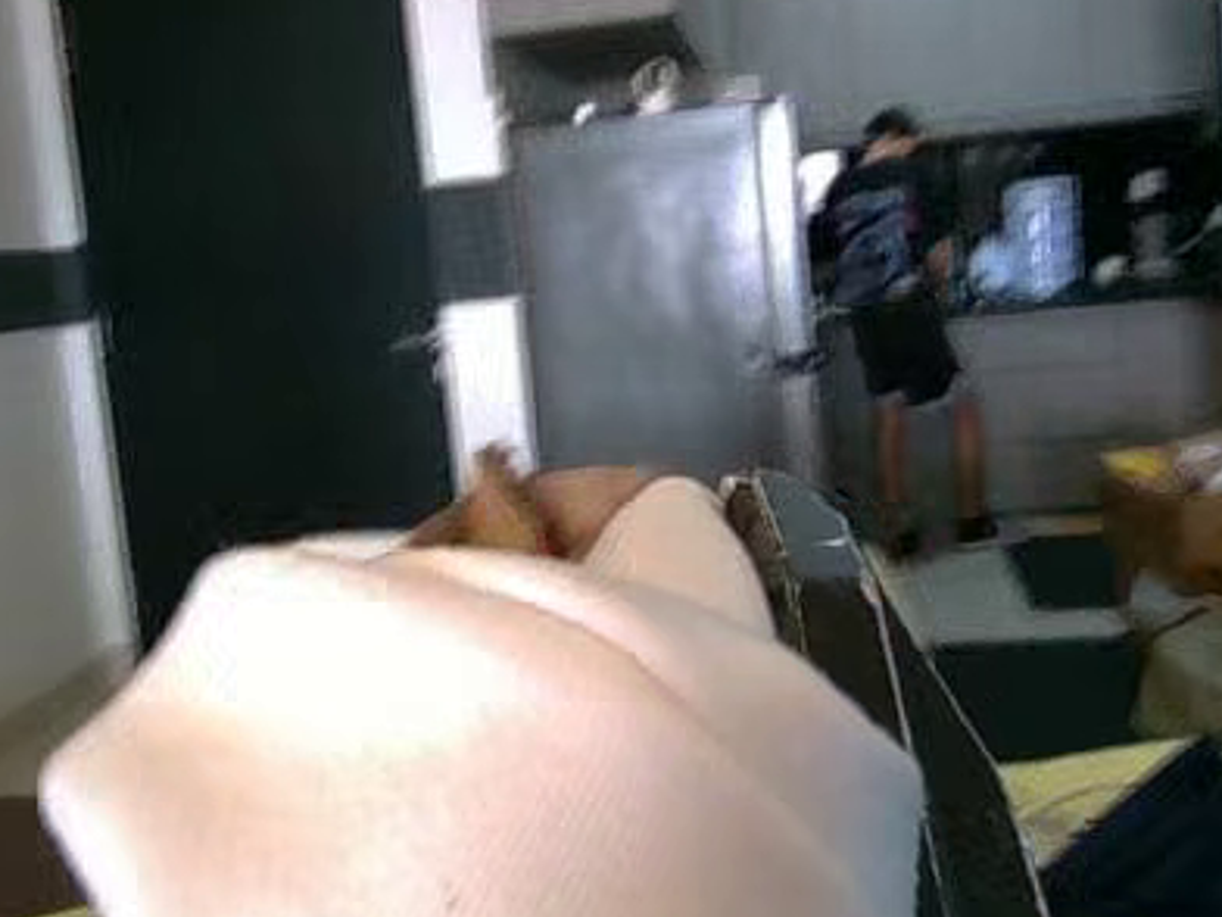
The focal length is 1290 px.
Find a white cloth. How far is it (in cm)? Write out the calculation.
Location: (431, 821)
Edge pixels: (54, 824), (918, 824)
Apparent size = 918 - 54 = 864 px
Actual size ≈ 4.4 cm
Depth = focal length × actual size / apparent size = 1290 × 4.4 / 864 = 6.6 cm
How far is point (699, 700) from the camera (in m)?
0.07
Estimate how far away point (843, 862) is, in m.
0.07
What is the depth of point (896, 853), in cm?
6.9
